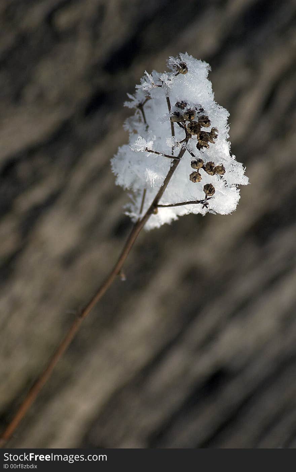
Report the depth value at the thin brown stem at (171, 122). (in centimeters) Roughly 16.1 centimeters.
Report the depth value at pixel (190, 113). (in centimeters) Roughly 15.2 centimeters.
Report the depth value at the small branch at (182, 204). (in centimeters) Roughly 16.2 centimeters.
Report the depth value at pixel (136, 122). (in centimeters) Roughly 19.0 centimeters.
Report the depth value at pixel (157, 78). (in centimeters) Roughly 16.4 centimeters.
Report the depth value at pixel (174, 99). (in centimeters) Roughly 16.0 centimeters.
